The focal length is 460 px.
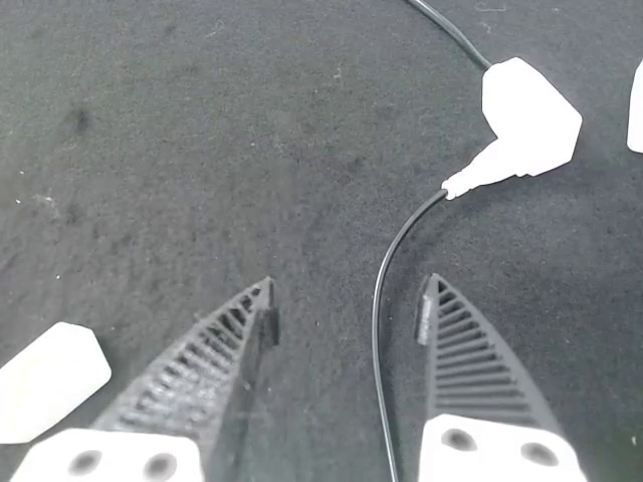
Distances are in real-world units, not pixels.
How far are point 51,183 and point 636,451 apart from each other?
29.9cm

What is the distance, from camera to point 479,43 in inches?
9.54

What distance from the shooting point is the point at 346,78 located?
252mm

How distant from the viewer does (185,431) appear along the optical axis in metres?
0.08

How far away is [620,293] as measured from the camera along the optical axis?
0.571ft

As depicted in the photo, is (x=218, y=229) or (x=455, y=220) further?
(x=218, y=229)

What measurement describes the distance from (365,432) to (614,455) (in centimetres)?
8.4

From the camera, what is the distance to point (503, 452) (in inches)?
2.96

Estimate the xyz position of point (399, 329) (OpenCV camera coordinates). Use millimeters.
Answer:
(34, 39, 185)

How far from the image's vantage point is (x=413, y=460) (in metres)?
0.16

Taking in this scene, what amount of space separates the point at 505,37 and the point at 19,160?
0.29m

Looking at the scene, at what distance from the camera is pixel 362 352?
185 mm

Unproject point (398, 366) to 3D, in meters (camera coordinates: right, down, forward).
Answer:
(0.032, 0.052, 0.179)

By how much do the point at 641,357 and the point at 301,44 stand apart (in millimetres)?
227

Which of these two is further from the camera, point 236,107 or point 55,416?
point 236,107

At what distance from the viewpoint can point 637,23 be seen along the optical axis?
0.23 meters

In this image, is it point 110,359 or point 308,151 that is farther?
point 308,151
